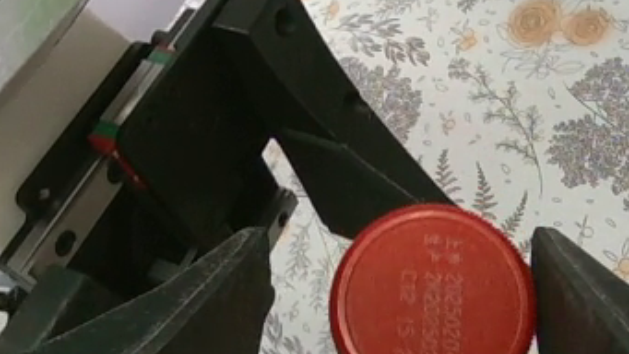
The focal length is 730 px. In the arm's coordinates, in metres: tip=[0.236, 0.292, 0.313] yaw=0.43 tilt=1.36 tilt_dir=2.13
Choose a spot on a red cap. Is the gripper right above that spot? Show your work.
Red cap: at (434, 292)
Spot straight below the gripper: (397, 246)
Offset right in the image ≈ 0.011 m
Offset up in the image ≈ -0.013 m
Image right, in the arm's axes = (cos(yaw), sin(yaw)) = (cos(0.43), sin(0.43)) = (0.909, 0.417)
Image up, in the arm's axes = (-sin(yaw), cos(yaw)) = (-0.417, 0.909)
Move = offset right × image right + offset up × image up = 0.011 × (0.909, 0.417) + (-0.013) × (-0.417, 0.909) = (0.015, -0.007) m
Goal = tip + move = (0.236, 0.292) + (0.015, -0.007) = (0.251, 0.285) m
Distance to move = √(0.015² + (-0.007)²) = 0.017 m
Lined up (within 0.02 m)? 0.017 < 0.02, so yes
